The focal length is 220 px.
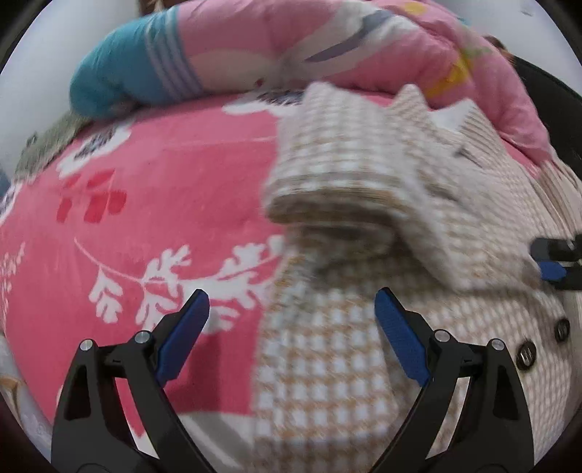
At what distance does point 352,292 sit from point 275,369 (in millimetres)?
60

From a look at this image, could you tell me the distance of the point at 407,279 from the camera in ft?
0.40

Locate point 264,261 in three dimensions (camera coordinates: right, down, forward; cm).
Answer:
(-1.8, 1.9, 14.4)

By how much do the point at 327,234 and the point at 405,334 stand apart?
0.220 feet

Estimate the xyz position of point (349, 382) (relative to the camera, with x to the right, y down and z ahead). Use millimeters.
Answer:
(28, 72, 87)

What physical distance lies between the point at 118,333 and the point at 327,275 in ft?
0.48

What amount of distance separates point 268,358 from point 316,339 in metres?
0.03

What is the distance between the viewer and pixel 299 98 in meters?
0.40

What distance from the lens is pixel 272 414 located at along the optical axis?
0.253 ft

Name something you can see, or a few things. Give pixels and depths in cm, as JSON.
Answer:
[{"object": "pink floral bedsheet", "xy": [145, 203], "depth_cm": 18.5}]

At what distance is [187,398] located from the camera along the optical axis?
0.09 metres

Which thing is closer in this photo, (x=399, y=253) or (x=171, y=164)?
(x=399, y=253)

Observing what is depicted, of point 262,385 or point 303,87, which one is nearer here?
point 262,385

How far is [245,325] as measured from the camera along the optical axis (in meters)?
0.12

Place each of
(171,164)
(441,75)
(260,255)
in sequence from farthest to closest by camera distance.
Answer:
(441,75) > (171,164) > (260,255)

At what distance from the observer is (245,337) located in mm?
111

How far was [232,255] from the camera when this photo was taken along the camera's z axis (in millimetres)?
148

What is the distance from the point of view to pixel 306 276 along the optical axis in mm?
123
